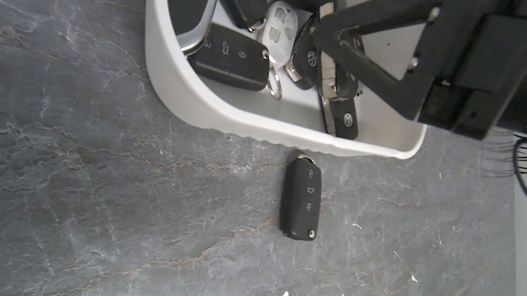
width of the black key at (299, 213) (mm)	33
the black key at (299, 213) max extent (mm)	68
